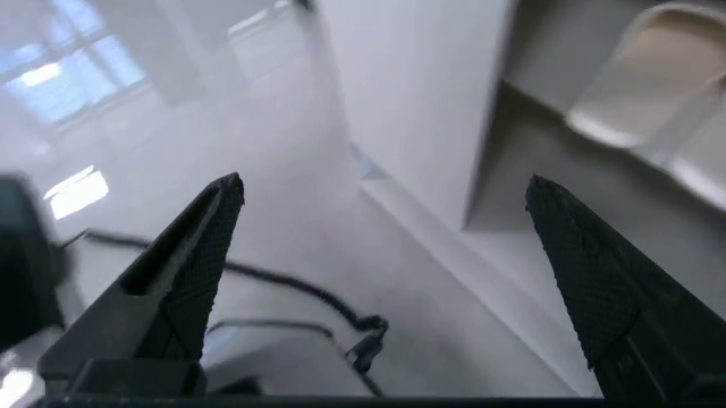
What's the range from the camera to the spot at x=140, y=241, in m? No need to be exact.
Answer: about 0.73 meters
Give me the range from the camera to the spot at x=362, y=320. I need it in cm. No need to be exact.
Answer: about 58 centimeters
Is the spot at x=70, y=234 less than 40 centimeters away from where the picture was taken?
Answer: no
